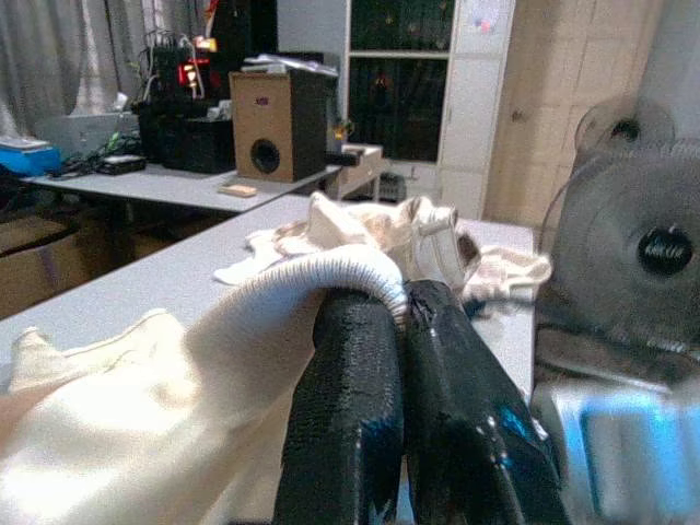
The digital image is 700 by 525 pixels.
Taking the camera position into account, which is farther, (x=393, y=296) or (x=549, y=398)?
(x=549, y=398)

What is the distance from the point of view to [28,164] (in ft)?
3.696

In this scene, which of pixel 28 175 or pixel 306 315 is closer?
pixel 306 315

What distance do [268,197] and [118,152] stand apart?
587mm

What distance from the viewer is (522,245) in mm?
839

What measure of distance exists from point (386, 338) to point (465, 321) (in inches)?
0.59

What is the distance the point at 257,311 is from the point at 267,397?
26 millimetres

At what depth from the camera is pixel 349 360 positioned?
0.064m

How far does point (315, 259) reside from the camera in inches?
3.32

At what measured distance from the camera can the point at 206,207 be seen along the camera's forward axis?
0.990m

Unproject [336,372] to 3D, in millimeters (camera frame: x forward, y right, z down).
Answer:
(63, -3, 15)

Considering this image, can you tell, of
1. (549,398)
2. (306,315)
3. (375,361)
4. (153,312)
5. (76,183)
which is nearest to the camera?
(375,361)

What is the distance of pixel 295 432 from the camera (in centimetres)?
6.0

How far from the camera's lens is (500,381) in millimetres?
64

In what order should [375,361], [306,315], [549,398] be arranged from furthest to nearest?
[549,398] → [306,315] → [375,361]

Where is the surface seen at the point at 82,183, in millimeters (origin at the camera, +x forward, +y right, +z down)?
(1123, -705, -210)

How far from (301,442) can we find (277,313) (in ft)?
0.115

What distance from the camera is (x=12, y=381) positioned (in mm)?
455

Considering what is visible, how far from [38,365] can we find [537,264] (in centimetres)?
70.8

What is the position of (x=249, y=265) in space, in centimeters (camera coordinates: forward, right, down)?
(73.4, -17.8, 0.1)

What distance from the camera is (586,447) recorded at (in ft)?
0.576

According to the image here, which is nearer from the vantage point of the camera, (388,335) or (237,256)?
(388,335)

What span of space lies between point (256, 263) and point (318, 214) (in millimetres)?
139
